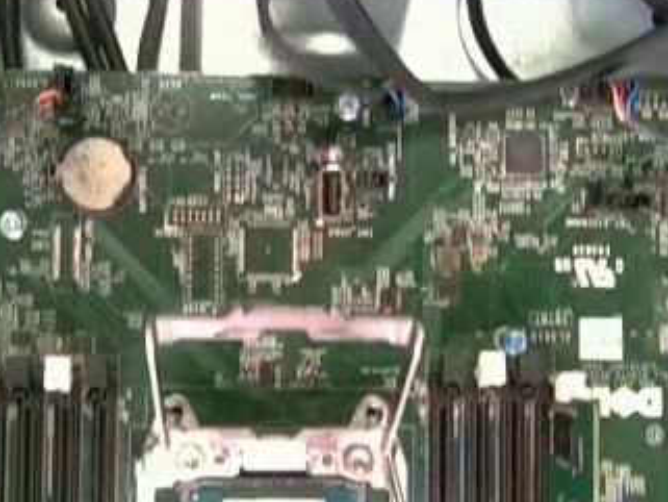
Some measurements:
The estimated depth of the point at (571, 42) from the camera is 10.4 inches.
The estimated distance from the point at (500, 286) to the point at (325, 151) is 2.5 inches.
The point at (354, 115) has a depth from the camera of 9.5 inches.
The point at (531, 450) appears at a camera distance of 9.3 inches.
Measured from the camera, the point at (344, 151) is 9.4 inches away.
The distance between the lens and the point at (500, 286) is 9.6 inches.
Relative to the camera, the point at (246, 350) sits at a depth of 9.2 inches.
